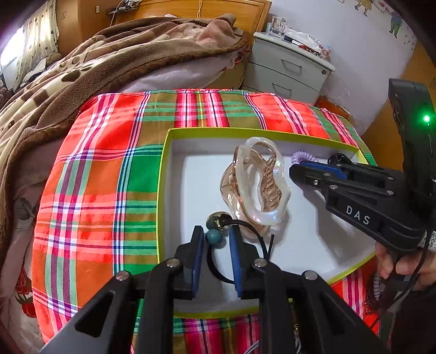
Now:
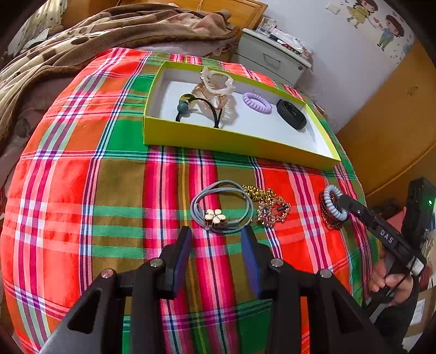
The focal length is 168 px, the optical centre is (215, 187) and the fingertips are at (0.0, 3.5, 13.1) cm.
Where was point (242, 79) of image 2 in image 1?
[287, 133]
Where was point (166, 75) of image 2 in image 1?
[177, 147]
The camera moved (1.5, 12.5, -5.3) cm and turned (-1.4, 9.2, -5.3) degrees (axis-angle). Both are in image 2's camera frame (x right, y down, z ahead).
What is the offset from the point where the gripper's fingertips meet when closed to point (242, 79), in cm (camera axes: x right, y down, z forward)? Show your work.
Match in image 1: (287, 133)
Lens distortion: too large to triangulate
Depth ≈ 23.4 cm
Right of the camera ≈ 4.5 cm
Down from the camera ≈ -18.0 cm
Offset = (right, down, depth) - fingertips = (4.5, -18.0, 23.4) - (0.0, 3.5, 13.1) = (4.5, -21.5, 10.3) cm
Between the fingers? no
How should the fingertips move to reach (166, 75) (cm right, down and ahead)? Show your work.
Match in image 1: (177, 147)
Lens distortion: too large to triangulate
Depth ≈ 20.7 cm
Right of the camera ≈ -7.5 cm
Down from the camera ≈ -17.1 cm
Offset = (right, down, depth) - fingertips = (-7.5, -17.1, 20.7) - (0.0, 3.5, 13.1) = (-7.5, -20.6, 7.6) cm
Between the fingers? no
